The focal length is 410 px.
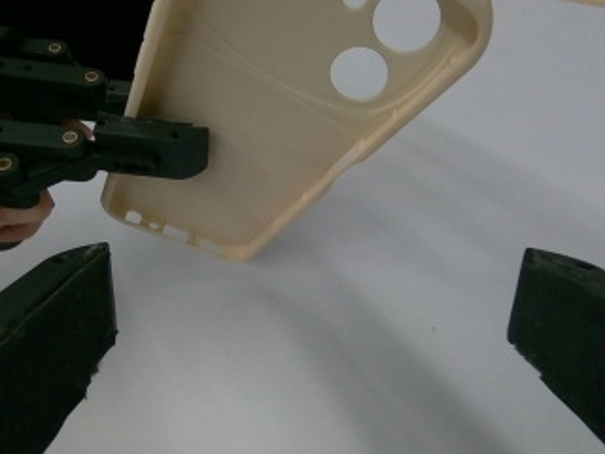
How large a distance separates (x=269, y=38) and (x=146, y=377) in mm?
192

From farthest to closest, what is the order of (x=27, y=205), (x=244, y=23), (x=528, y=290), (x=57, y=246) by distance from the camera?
(x=57, y=246), (x=27, y=205), (x=244, y=23), (x=528, y=290)

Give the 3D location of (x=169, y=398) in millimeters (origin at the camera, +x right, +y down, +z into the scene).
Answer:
(-72, 92, 215)

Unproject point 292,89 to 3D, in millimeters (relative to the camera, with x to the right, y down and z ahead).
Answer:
(-4, -46, 137)

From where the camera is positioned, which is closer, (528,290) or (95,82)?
(528,290)

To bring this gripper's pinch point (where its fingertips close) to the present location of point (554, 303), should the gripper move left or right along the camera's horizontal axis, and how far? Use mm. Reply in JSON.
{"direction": "right", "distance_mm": 46}

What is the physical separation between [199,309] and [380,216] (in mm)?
120

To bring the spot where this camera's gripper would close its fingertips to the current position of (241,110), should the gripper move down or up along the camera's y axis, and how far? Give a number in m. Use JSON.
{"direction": "up", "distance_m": 0.048}

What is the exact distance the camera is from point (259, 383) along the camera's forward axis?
0.674ft

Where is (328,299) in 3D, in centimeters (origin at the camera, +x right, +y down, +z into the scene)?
(1.3, 3.9, 22.1)

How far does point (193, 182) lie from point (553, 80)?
0.225m

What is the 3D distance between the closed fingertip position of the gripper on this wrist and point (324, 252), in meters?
0.127

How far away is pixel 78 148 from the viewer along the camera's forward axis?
136mm

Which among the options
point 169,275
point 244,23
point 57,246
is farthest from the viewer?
point 57,246

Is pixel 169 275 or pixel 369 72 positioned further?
pixel 369 72

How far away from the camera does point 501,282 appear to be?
7.82 inches

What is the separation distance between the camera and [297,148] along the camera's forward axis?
0.512 ft

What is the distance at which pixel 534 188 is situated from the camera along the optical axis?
22.2 cm

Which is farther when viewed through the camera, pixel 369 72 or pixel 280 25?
pixel 369 72

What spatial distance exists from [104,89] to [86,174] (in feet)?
0.116

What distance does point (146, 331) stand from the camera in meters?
0.244

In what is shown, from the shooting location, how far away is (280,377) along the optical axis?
0.670ft

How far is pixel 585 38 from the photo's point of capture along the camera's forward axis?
27.1cm

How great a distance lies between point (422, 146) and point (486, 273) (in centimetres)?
9.3

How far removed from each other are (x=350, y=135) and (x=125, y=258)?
208 millimetres

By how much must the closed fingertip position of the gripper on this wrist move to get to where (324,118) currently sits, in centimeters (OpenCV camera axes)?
(0.8, -4.4, 3.1)

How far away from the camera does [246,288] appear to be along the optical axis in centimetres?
24.0
